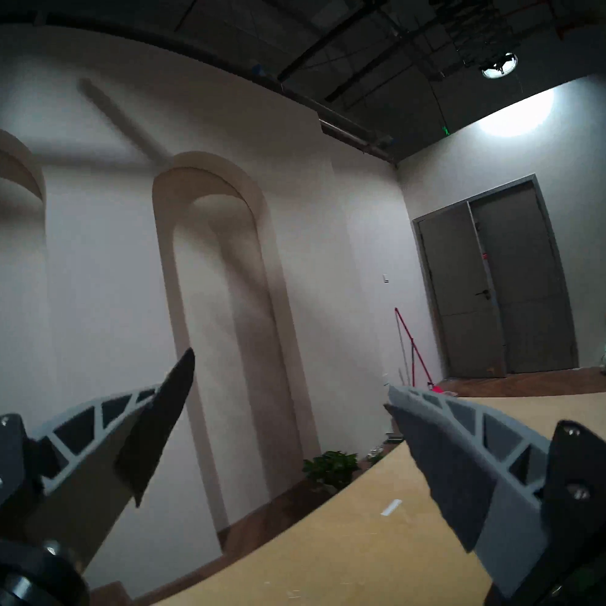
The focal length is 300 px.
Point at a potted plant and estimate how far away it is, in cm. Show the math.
Position in the image: (330, 470)
Edges: (310, 480), (357, 462)
Size in the image = sqrt((357 - 310)^2 + (480 - 462)^2) = 50 px
Physical size: about 28.5 cm
Distance from the camera = focal length * physical size / size in the image = 300 * 28.5 / 50 = 171.0 cm
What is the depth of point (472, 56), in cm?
293.6
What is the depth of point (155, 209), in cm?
168.2
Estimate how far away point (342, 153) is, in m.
3.234
